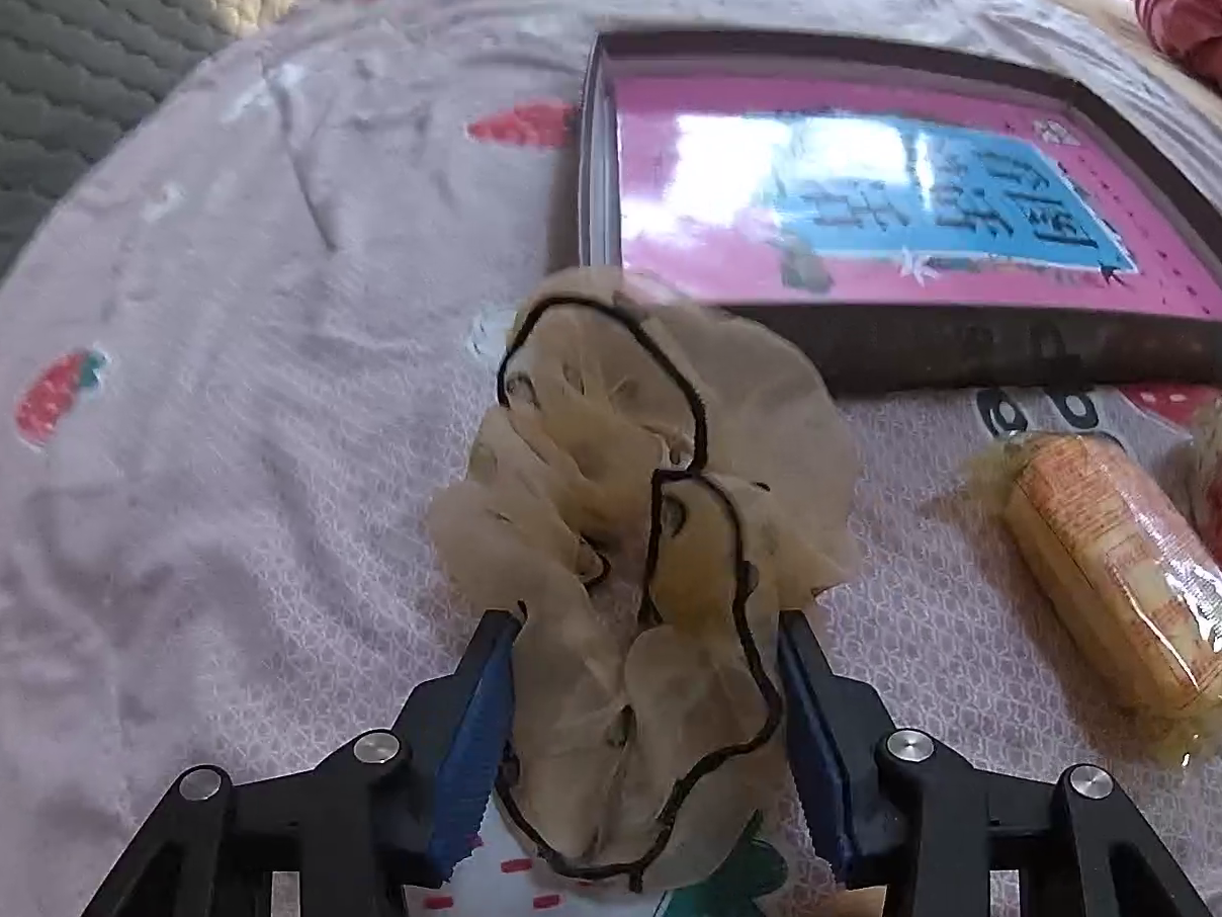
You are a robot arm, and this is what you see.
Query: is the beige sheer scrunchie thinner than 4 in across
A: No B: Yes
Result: B: Yes
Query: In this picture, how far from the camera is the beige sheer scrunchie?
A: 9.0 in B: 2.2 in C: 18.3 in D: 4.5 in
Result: D: 4.5 in
